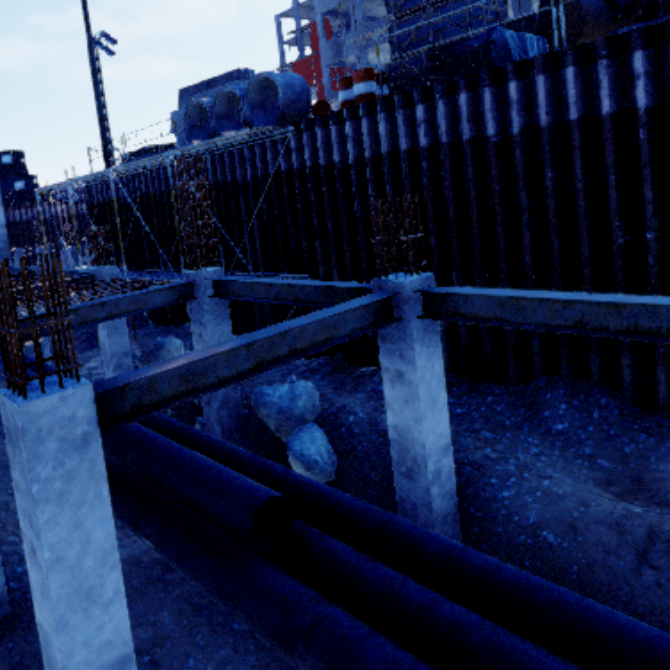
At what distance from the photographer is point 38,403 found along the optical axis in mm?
4384

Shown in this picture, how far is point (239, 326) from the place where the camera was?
1825 cm

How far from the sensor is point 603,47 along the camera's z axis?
9.34 meters

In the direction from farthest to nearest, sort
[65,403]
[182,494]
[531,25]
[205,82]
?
[531,25], [205,82], [182,494], [65,403]

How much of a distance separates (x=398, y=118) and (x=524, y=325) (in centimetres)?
700

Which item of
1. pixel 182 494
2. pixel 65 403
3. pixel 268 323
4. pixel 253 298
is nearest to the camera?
pixel 65 403

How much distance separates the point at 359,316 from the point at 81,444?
153 inches

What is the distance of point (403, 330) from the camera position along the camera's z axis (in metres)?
8.00

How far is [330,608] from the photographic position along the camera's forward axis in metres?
6.31

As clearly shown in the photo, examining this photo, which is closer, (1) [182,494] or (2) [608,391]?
(1) [182,494]

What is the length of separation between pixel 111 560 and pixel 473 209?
30.5ft

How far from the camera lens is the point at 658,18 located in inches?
358

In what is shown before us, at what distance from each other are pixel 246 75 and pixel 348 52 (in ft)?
73.7

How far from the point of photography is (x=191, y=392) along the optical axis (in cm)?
575

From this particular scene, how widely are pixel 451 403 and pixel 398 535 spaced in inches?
208

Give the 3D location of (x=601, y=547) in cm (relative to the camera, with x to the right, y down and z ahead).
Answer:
(328, 259, 838)

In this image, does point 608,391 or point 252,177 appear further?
point 252,177

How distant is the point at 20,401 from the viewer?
4335mm

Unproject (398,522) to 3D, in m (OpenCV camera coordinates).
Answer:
(0.69, 2.22, 7.64)

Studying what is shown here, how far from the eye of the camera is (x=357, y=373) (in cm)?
1460

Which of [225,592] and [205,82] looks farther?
[205,82]

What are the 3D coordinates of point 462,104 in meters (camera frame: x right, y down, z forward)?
(2.48, -4.61, 11.17)

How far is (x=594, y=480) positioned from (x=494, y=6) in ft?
30.3
